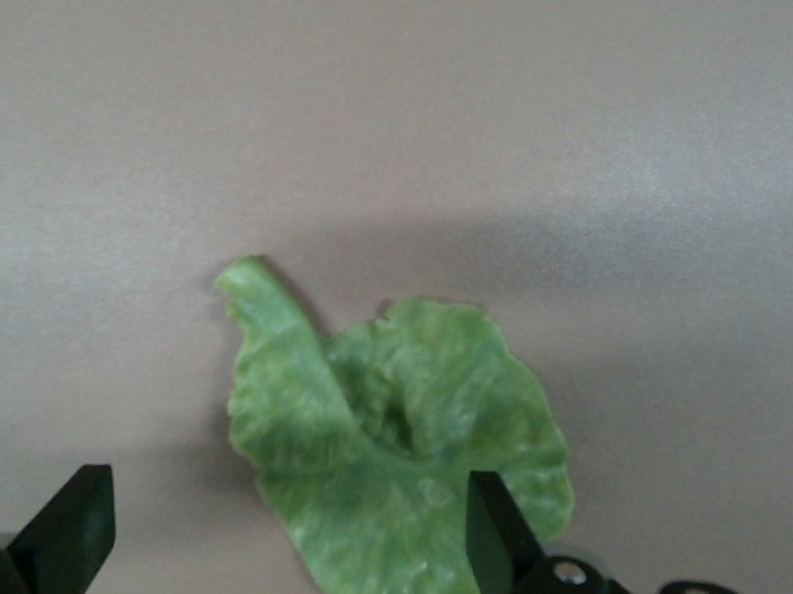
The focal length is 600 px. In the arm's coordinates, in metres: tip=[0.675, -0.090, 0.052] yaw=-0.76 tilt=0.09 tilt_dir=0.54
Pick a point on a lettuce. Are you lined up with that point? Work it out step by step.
Lettuce: at (363, 427)
Going straight down, the gripper lands at: (296, 453)
Error right in the image ≈ 0.024 m
Error up in the image ≈ 0.007 m
Image right, in the arm's axes = (cos(yaw), sin(yaw)) = (cos(-0.76), sin(-0.76)) = (0.725, -0.689)
Image up, in the arm's axes = (-sin(yaw), cos(yaw)) = (0.689, 0.725)
Move = error right × image right + error up × image up = 0.024 × (0.725, -0.689) + 0.007 × (0.689, 0.725) = (0.022, -0.011) m
Target = tip + move = (0.675, -0.090) + (0.022, -0.011) = (0.697, -0.101) m
Distance to move = √(0.022² + (-0.011)²) = 0.025 m
Lined up (within 0.02 m)? 0.025 ≥ 0.02, so no
